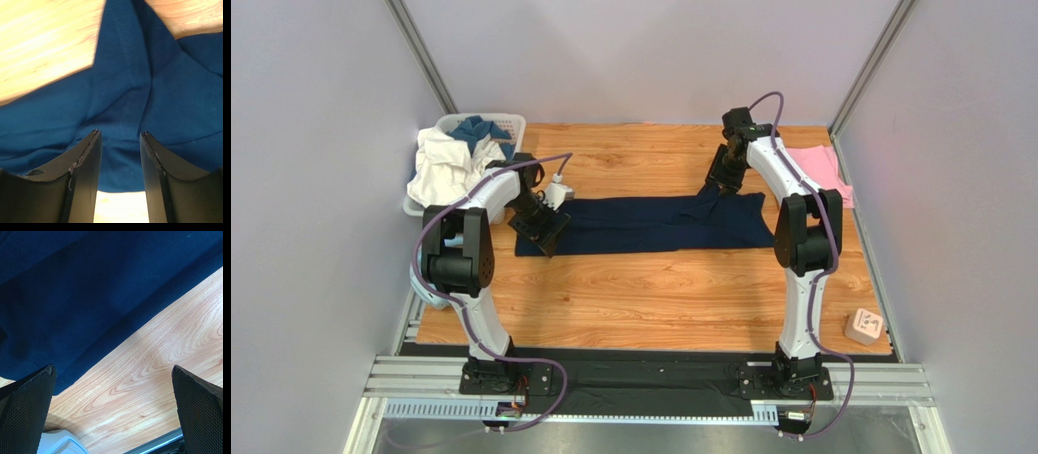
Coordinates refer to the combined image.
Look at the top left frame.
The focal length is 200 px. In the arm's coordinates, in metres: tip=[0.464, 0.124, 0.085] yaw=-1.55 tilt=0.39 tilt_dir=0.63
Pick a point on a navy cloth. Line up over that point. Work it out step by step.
Navy cloth: at (204, 102)
Where the gripper would land: (134, 95)
Error right in the image ≈ 0.066 m
Error up in the image ≈ -0.001 m
Image right, in the arm's axes = (cos(yaw), sin(yaw)) = (cos(-1.55), sin(-1.55)) = (0.021, -1.000)
Image up, in the arm's axes = (-sin(yaw), cos(yaw)) = (1.000, 0.021)
Move = error right × image right + error up × image up = 0.066 × (0.021, -1.000) + (-0.001) × (1.000, 0.021) = (0.000, -0.066) m
New position = tip + move = (0.464, 0.124) + (0.000, -0.066) = (0.464, 0.058) m
Distance to move = √(0.000² + (-0.066)²) = 0.066 m
Lined up before the move (within 0.02 m)? 0.066 ≥ 0.02, so no
